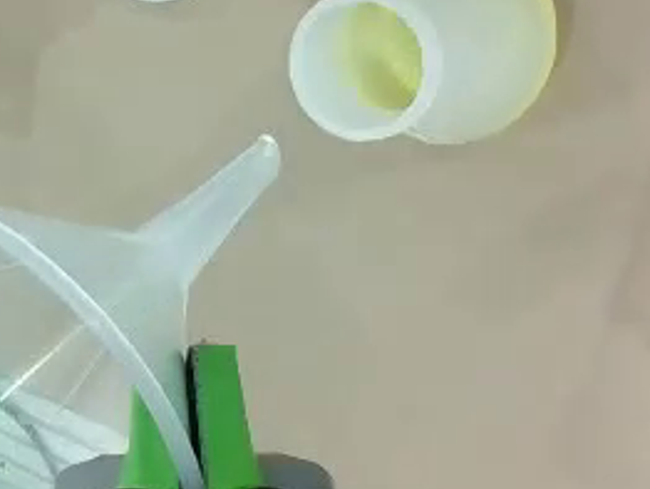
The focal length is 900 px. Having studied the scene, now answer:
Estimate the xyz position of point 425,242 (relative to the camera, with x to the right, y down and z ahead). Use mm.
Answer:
(52, -1, 463)

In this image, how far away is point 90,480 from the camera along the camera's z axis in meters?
0.117

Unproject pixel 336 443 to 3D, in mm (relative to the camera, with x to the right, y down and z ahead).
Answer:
(9, 115, 515)

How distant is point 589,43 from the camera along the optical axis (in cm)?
40.9

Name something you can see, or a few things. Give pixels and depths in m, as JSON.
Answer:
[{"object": "liquid", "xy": [494, 8], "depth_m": 0.340}]

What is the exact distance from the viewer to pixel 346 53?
0.284 metres

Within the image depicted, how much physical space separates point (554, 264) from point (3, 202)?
33.0 cm

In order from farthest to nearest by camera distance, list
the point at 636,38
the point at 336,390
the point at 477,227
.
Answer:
the point at 336,390 > the point at 477,227 > the point at 636,38

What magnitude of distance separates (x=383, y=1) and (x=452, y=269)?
21.8 centimetres

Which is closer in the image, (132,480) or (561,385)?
(132,480)

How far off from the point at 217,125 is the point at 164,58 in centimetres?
4.7

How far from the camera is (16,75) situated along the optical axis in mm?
507

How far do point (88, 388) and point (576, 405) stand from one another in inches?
13.87

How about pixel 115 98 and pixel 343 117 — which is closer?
pixel 343 117

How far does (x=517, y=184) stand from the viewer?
0.440 metres

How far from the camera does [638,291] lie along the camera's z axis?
1.434 ft

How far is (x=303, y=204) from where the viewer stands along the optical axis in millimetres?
476

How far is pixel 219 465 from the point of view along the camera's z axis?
0.379ft
